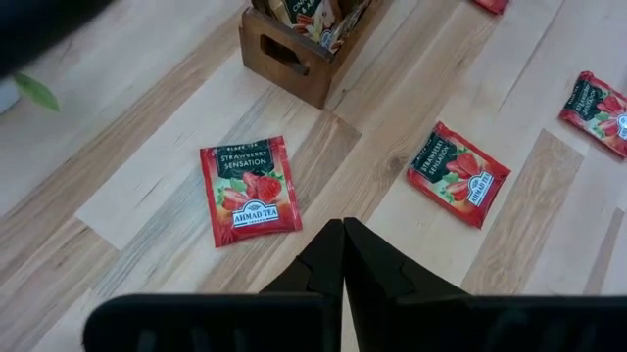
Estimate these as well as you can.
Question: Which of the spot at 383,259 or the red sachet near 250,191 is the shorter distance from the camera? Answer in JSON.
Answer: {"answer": "spot at 383,259"}

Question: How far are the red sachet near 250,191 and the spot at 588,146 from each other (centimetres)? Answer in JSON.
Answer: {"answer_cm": 31.1}

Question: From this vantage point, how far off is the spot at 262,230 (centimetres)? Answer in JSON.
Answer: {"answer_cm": 23.0}

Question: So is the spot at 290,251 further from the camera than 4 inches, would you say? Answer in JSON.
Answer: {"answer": true}

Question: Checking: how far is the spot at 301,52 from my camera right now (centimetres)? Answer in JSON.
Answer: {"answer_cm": 21.2}

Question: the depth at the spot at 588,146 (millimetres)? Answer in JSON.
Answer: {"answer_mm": 293}

